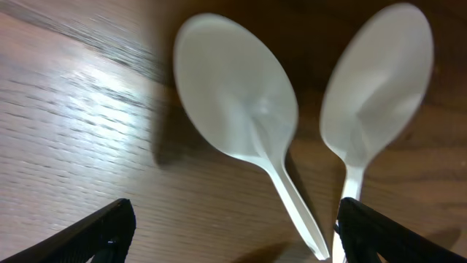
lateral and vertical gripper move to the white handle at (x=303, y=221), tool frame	0.041 m right, then 0.032 m down
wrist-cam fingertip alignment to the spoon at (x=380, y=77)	0.057 m right, then 0.052 m up
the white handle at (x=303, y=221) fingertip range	0.060 m
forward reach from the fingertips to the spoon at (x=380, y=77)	0.019 m
